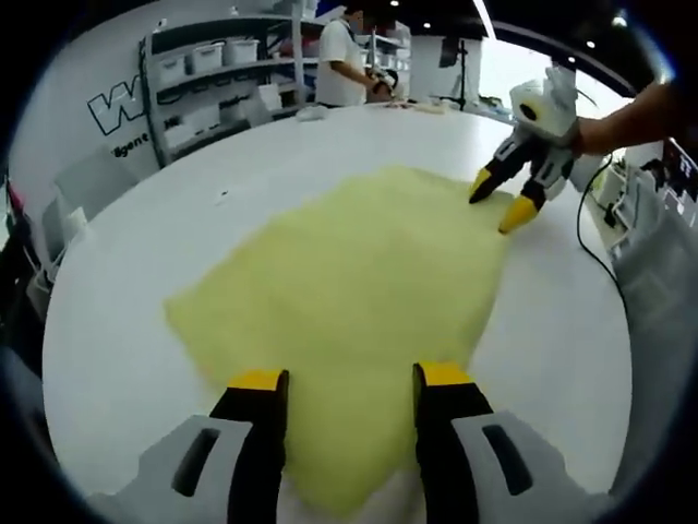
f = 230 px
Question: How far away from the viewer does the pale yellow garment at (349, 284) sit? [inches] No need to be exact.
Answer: It's roughly 7 inches from the lens.

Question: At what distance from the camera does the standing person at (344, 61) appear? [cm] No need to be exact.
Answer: 102 centimeters, roughly.

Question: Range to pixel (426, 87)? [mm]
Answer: Approximately 3703 millimeters.

